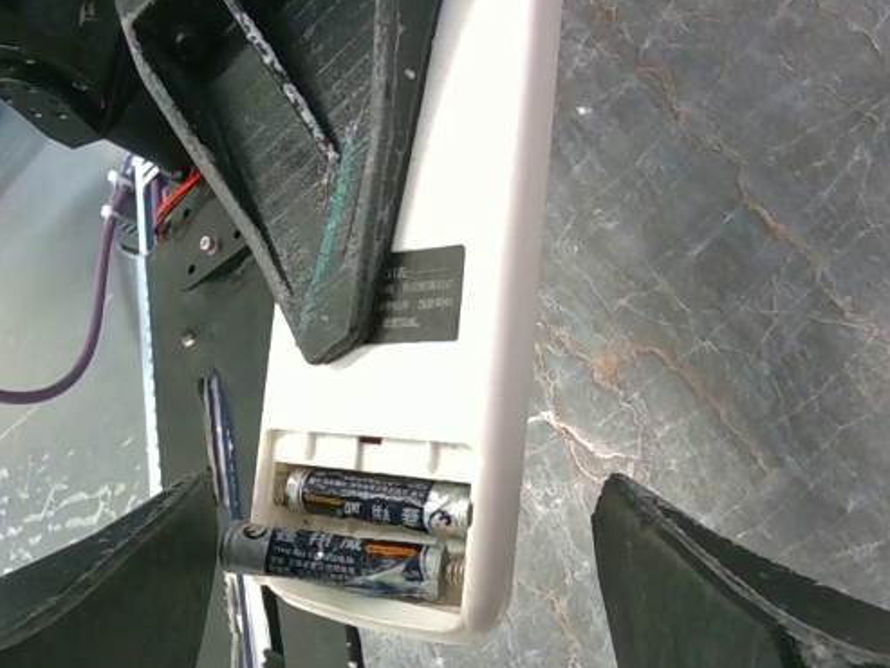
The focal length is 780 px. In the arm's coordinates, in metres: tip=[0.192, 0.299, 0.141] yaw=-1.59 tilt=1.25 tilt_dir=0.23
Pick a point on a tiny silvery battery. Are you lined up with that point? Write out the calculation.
Tiny silvery battery: at (392, 569)
Spot straight below the gripper: (404, 487)
Error right in the picture: about 0.004 m
Error up in the picture: about -0.016 m
Picture right, in the arm's axes = (cos(yaw), sin(yaw)) = (cos(-1.59), sin(-1.59)) = (-0.019, -1.000)
Picture up, in the arm's axes = (-sin(yaw), cos(yaw)) = (1.000, -0.019)
Move = error right * picture right + error up * picture up = 0.004 * (-0.019, -1.000) + (-0.016) * (1.000, -0.019) = (-0.016, -0.004) m
Goal = tip + move = (0.192, 0.299) + (-0.016, -0.004) = (0.176, 0.295) m
Length of the move = sqrt((-0.016)^2 + (-0.004)^2) = 0.016 m
Lined up (within 0.02 m)? 0.016 < 0.02, so yes
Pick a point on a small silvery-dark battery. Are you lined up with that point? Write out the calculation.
Small silvery-dark battery: at (419, 504)
Spot straight below the gripper: (404, 487)
Error right in the picture: about 0.010 m
Error up in the picture: about -0.006 m
Picture right, in the arm's axes = (cos(yaw), sin(yaw)) = (cos(-1.59), sin(-1.59)) = (-0.019, -1.000)
Picture up, in the arm's axes = (-sin(yaw), cos(yaw)) = (1.000, -0.019)
Move = error right * picture right + error up * picture up = 0.010 * (-0.019, -1.000) + (-0.006) * (1.000, -0.019) = (-0.006, -0.010) m
Goal = tip + move = (0.192, 0.299) + (-0.006, -0.010) = (0.186, 0.289) m
Length of the move = sqrt((-0.006)^2 + (-0.010)^2) = 0.012 m
Lined up (within 0.02 m)? 0.012 < 0.02, so yes
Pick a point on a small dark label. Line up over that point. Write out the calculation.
Small dark label: at (425, 271)
Spot straight below the gripper: (404, 487)
Error right in the picture: about 0.017 m
Error up in the picture: about 0.033 m
Picture right, in the arm's axes = (cos(yaw), sin(yaw)) = (cos(-1.59), sin(-1.59)) = (-0.019, -1.000)
Picture up, in the arm's axes = (-sin(yaw), cos(yaw)) = (1.000, -0.019)
Move = error right * picture right + error up * picture up = 0.017 * (-0.019, -1.000) + 0.033 * (1.000, -0.019) = (0.033, -0.018) m
Goal = tip + move = (0.192, 0.299) + (0.033, -0.018) = (0.225, 0.281) m
Length of the move = sqrt(0.033^2 + (-0.018)^2) = 0.038 m
Already lined up (within 0.02 m)? 0.038 >= 0.02, so no
